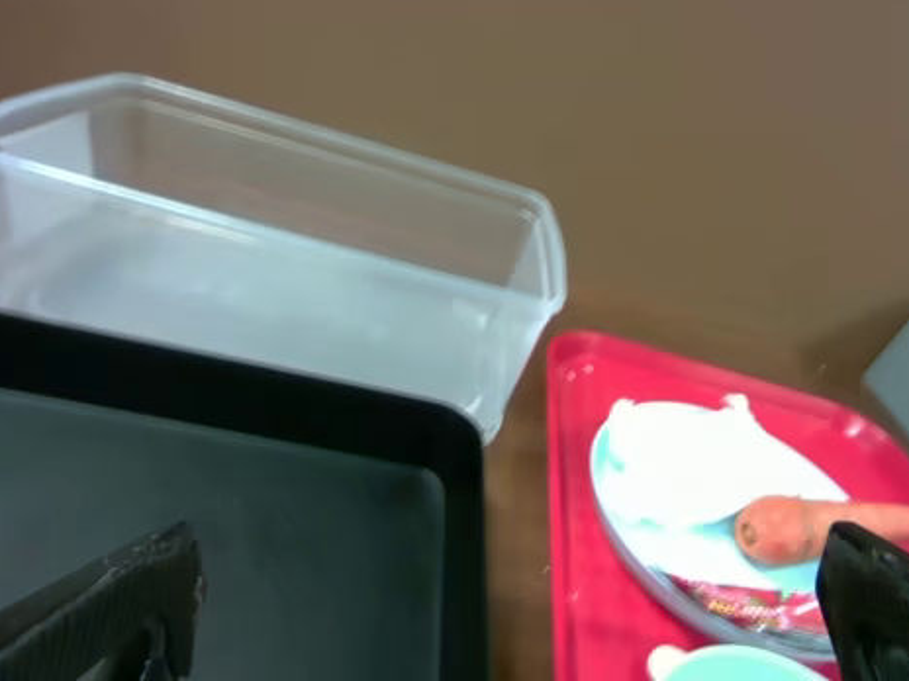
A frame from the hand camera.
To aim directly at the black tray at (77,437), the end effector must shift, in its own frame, down.
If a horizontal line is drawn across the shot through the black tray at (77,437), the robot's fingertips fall below it.
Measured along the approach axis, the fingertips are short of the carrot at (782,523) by 19 cm.
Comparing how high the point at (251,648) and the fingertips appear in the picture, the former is lower.
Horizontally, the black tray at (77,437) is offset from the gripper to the left.
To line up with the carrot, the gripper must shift right.
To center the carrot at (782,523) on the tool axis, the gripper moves 14 cm to the right and 17 cm down.
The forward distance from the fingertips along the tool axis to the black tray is 17 cm.
